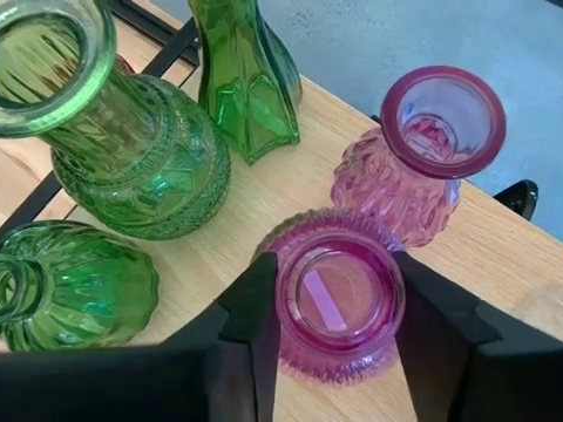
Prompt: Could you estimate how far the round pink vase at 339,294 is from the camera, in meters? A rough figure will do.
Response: 0.09

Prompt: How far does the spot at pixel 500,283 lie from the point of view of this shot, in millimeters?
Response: 208

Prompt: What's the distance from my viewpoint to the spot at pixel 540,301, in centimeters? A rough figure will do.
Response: 20

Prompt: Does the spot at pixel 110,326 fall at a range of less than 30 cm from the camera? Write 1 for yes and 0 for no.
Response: 1

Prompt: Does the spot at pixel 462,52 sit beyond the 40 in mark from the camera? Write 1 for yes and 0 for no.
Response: 1

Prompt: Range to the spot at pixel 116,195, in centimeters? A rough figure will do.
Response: 15

